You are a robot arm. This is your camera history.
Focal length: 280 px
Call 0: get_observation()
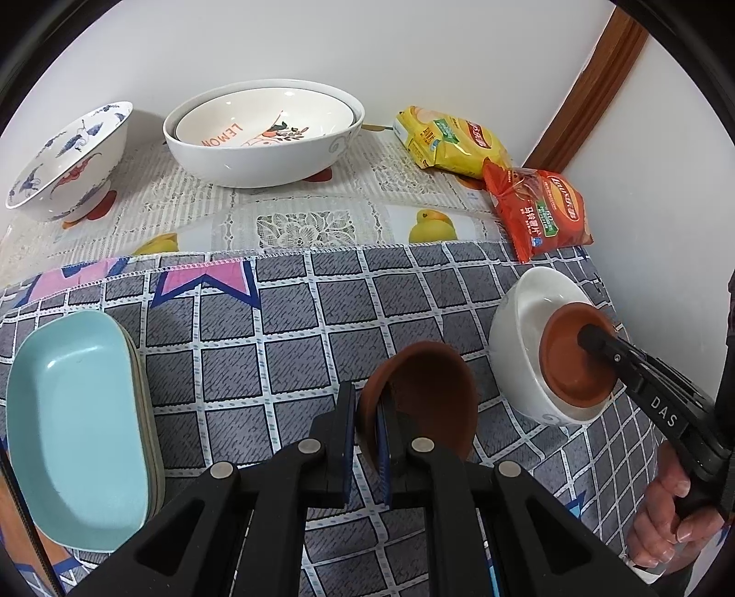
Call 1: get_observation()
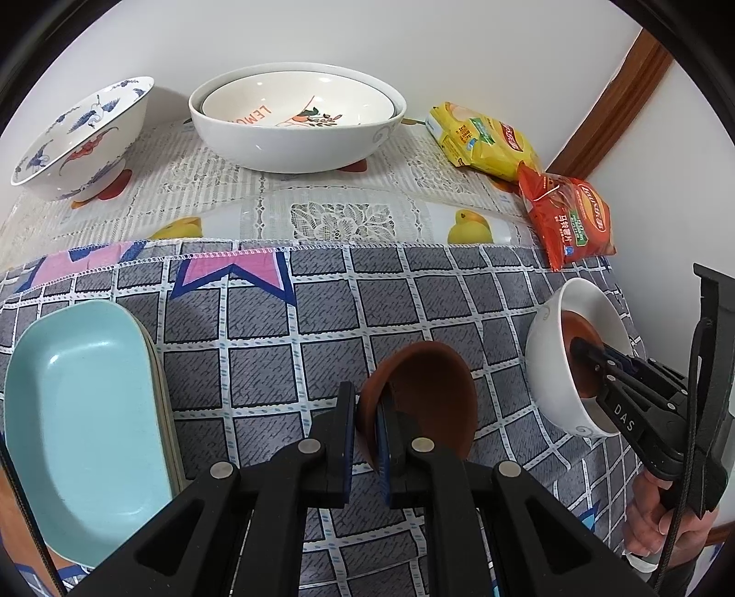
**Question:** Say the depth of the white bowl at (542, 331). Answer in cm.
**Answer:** 15.9 centimeters.

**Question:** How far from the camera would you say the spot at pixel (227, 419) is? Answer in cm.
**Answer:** 13.2 centimeters.

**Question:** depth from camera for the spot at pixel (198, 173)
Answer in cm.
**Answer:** 20.0 centimeters.

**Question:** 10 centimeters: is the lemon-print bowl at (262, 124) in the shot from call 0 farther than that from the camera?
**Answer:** Yes.

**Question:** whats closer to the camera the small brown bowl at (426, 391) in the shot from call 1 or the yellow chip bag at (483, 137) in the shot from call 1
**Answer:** The small brown bowl.

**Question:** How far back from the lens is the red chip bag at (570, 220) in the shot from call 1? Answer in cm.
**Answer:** 22.7 centimeters.

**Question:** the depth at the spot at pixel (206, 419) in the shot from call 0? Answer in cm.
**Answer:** 14.0 centimeters.

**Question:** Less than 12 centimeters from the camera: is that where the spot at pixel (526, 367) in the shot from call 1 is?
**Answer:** No.

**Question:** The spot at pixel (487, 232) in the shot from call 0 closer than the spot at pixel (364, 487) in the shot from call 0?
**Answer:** No.

